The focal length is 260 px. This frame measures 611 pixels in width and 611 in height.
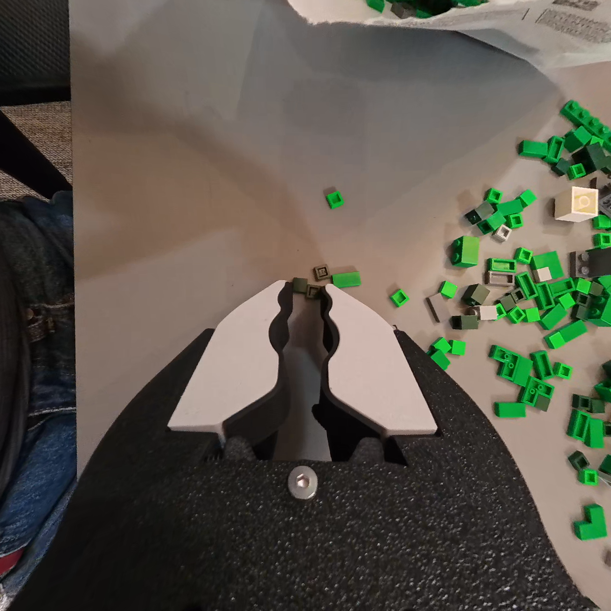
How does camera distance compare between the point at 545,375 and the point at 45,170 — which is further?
the point at 45,170

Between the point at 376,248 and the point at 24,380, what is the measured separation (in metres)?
0.253

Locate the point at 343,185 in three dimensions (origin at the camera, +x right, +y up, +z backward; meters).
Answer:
(0.023, 0.071, -0.151)

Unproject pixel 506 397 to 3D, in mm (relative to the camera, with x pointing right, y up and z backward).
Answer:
(117, -54, -149)

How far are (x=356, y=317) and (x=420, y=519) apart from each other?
6.5 centimetres

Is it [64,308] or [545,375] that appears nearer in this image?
[545,375]

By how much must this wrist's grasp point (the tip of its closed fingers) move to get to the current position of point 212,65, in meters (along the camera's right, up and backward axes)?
(-0.055, 0.131, -0.007)

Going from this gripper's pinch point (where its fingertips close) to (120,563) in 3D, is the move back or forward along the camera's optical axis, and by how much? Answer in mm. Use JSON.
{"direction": "back", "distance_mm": 103}

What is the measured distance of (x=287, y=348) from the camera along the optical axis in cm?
14.4

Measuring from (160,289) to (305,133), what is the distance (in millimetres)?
123

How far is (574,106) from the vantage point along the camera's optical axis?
159 millimetres

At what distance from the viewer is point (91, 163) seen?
0.142 meters

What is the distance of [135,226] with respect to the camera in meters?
0.142

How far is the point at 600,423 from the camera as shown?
0.148 metres

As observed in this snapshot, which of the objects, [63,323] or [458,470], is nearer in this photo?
[458,470]

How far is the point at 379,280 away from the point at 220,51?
0.538 ft

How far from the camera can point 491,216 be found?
0.486 feet

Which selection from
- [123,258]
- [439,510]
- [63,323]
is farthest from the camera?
[63,323]

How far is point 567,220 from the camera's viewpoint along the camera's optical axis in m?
0.158

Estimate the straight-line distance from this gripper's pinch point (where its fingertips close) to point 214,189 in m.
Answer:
0.077

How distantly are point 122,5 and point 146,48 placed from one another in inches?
1.17

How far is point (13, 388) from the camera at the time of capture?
0.172m

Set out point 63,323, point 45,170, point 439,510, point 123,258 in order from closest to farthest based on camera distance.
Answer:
point 439,510
point 123,258
point 63,323
point 45,170

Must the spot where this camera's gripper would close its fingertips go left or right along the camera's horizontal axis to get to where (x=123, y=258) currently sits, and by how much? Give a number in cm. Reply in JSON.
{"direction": "left", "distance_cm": 10.0}

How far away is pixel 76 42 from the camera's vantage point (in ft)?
0.480

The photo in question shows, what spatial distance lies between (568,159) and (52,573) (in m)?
0.275

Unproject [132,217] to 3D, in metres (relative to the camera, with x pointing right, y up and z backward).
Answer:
(-0.096, 0.049, -0.142)
